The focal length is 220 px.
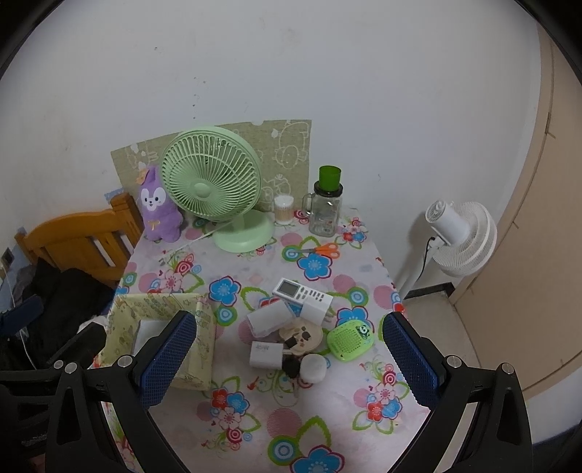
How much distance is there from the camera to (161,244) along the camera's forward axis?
591mm

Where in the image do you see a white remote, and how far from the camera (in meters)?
(298, 291), 0.459 meters

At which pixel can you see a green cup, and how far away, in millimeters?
[330, 178], 489 millimeters

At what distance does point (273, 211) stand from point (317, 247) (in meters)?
0.204

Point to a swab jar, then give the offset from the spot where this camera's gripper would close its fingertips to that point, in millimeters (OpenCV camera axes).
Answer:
[284,208], offset (-15, -146, 473)

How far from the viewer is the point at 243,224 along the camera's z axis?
594 mm

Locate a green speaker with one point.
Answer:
[349,340]

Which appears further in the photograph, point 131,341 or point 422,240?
point 422,240

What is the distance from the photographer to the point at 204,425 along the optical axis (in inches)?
10.71

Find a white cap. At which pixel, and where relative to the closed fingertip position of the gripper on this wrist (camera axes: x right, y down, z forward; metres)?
(313,367), offset (0.041, 0.165, 0.214)

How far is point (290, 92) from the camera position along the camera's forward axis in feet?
1.494

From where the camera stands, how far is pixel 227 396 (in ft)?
1.039

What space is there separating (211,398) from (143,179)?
57.0 centimetres

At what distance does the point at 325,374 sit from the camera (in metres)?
0.348

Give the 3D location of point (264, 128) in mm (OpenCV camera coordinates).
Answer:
(-64, -310, 518)

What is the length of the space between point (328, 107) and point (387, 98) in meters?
0.175

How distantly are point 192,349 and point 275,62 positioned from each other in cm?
61.1

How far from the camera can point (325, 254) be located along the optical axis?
0.558 m

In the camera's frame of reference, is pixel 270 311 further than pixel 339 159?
No

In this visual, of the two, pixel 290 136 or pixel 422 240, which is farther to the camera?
pixel 422 240

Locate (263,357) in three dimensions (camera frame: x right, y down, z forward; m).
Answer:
(-0.044, 0.185, 0.349)

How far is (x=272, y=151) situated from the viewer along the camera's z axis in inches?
22.26

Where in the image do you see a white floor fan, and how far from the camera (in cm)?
(462, 232), 57.8 cm
